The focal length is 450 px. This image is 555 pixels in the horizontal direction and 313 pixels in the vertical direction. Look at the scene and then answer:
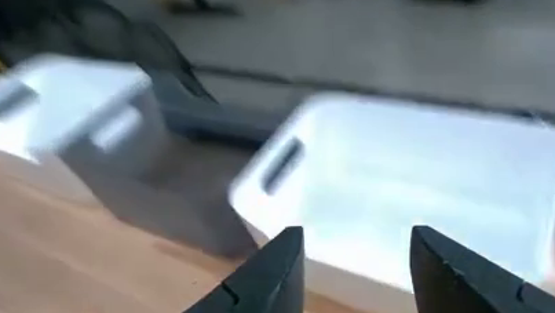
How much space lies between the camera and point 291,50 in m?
2.56

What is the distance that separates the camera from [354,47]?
2423mm

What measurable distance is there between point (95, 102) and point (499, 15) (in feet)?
7.77

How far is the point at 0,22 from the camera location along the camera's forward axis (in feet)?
9.86

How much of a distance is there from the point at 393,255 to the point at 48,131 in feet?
1.52

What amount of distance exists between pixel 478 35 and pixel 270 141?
2.16 meters

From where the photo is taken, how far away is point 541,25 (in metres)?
2.16

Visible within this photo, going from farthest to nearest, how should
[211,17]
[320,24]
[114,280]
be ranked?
[211,17], [320,24], [114,280]

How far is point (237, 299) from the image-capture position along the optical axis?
6.9cm

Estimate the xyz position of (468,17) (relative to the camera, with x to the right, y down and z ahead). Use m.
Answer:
(1.068, -0.775, 2.394)

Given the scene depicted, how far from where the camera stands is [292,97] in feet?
7.18

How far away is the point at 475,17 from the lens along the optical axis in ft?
7.80

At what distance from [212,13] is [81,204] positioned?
2997 millimetres

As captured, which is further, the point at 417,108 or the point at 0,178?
the point at 0,178

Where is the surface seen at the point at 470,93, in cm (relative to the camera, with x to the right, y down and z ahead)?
(85.0, -27.9, 188.6)

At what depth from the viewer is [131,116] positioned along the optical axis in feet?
1.53

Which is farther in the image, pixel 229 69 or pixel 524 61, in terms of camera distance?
pixel 229 69

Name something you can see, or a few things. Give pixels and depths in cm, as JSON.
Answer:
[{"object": "white bin", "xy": [423, 195], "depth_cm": 36.0}]
